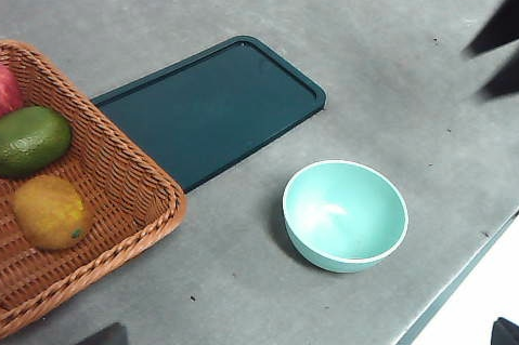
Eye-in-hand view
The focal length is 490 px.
Which side is the green fruit at <24, 141> on compared to the wicker basket at <119, 187> in the image, right or left? Answer: Left.
How should the gripper move laterally to line up with the brown-orange fruit at <51, 213>: to the right or to the left? Answer: Left.
Considering only the image's vertical axis, to reach the green fruit at <24, 141>, which way does the brown-orange fruit at <51, 213> need to move? Answer: Up.
